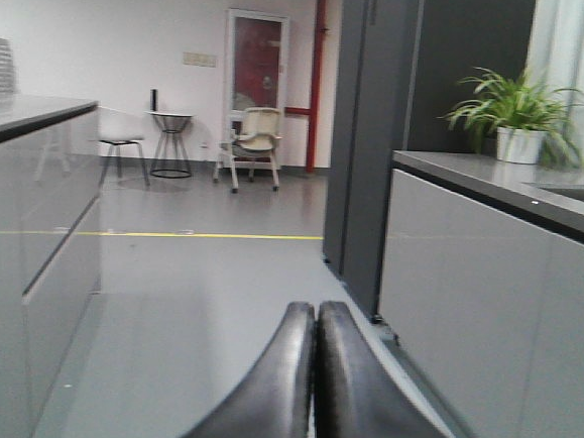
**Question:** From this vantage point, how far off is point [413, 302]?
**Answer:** From where the picture was taken, point [413, 302] is about 195.5 cm away.

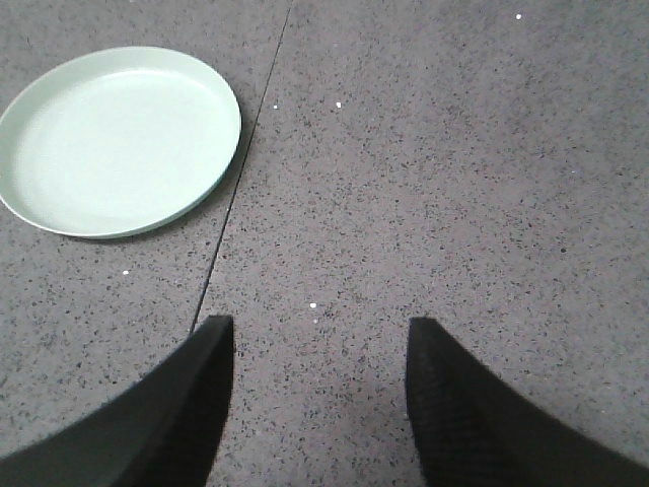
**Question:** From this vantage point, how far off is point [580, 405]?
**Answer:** From where the picture was taken, point [580, 405] is about 30.3 cm away.

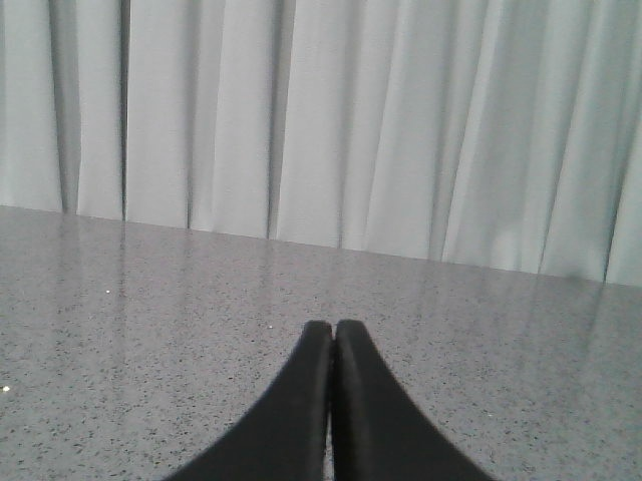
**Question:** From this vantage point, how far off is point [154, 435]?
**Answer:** From where the picture was taken, point [154, 435] is about 32.3 cm away.

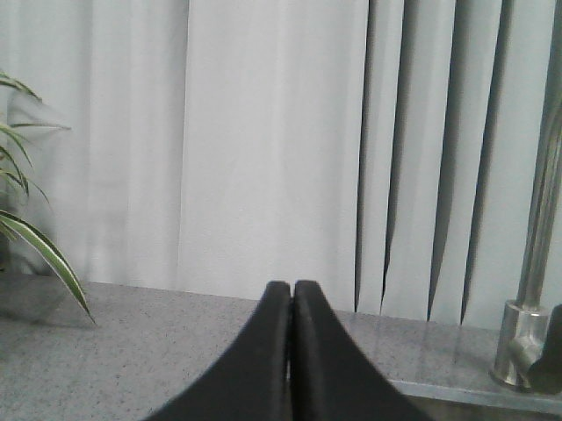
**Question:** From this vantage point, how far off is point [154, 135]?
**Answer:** From where the picture was taken, point [154, 135] is about 64.7 cm away.

